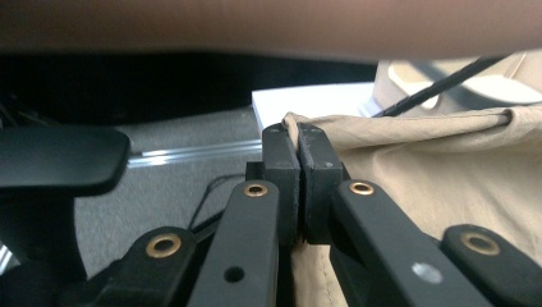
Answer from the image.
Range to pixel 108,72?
107.9 centimetres.
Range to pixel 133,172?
116.6 centimetres.
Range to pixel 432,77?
26.1 centimetres.
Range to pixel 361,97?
37.9 centimetres.
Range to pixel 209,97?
124.5 centimetres.
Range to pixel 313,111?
35.3 centimetres.
